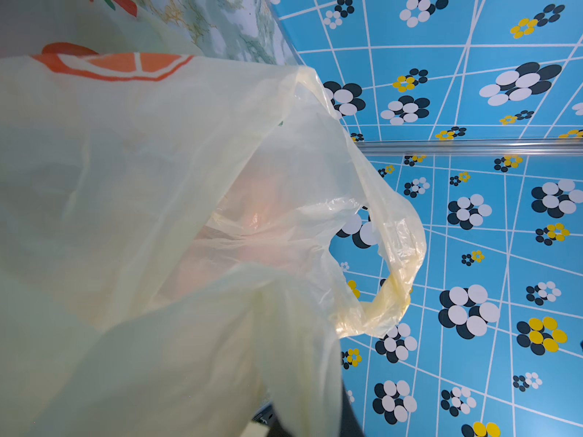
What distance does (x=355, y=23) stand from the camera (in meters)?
0.463

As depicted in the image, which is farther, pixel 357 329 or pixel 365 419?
pixel 365 419

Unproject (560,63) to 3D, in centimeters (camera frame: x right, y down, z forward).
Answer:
(53.9, -29.0, 42.2)

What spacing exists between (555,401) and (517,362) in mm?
89

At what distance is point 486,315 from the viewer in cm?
63.0

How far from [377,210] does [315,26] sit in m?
0.468

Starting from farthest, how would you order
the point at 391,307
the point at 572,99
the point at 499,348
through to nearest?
the point at 499,348
the point at 572,99
the point at 391,307

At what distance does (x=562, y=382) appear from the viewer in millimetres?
539

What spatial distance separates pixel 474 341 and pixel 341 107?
2.331 feet

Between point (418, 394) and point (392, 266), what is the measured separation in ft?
2.183

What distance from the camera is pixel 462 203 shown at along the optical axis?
27.85 inches

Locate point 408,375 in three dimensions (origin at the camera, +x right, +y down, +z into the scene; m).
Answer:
(0.334, 0.412, 0.690)

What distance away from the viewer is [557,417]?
1.752 feet

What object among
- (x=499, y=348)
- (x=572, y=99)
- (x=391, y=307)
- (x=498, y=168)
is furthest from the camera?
(x=498, y=168)

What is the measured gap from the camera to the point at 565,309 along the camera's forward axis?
0.558m

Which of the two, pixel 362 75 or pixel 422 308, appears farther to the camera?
pixel 422 308

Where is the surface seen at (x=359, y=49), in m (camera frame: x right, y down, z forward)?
(0.153, -0.353, 0.514)

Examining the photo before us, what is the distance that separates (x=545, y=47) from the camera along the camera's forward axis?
40.4 centimetres

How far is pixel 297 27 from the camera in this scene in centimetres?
50.0

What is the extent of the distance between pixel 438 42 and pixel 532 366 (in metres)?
0.745

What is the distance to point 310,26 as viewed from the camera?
1.612 ft

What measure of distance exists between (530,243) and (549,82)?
0.381 metres
